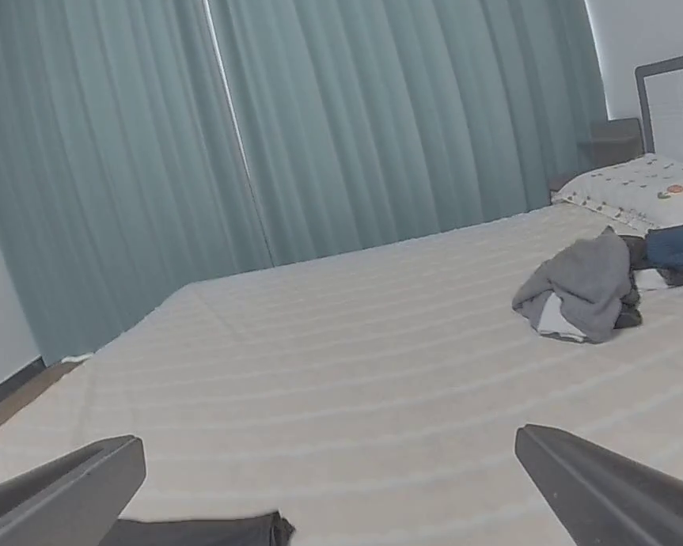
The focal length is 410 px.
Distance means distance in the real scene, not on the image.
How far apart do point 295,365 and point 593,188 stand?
1135 millimetres

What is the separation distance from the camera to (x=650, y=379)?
1.536 ft

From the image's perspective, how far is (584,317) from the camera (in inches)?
23.00

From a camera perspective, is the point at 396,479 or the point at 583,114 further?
the point at 583,114

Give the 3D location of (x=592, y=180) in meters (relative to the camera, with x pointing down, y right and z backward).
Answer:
(-0.302, 0.871, -1.273)

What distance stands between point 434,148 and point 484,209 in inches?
14.14

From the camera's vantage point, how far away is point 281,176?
69.85 inches

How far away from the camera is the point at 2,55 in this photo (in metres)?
1.644

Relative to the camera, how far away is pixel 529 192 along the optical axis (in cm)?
178.3

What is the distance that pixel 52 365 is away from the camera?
85.52 inches

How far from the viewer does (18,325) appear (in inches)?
79.91

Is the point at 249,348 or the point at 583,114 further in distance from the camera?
the point at 583,114

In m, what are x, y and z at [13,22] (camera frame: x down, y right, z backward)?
(-1.338, -1.798, -1.586)

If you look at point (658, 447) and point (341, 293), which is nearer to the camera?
point (658, 447)

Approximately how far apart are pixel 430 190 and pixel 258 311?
999 millimetres

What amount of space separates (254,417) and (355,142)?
1.355 m

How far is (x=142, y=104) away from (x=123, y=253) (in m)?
0.751

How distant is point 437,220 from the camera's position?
179.8cm

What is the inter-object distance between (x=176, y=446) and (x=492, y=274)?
0.777m

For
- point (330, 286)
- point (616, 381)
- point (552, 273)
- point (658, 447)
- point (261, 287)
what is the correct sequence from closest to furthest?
point (658, 447) < point (616, 381) < point (552, 273) < point (330, 286) < point (261, 287)

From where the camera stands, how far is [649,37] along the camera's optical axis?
3.873ft

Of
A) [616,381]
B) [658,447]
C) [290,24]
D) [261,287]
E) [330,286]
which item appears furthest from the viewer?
[290,24]

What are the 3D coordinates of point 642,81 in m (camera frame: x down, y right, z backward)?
(-0.709, 1.177, -1.279)
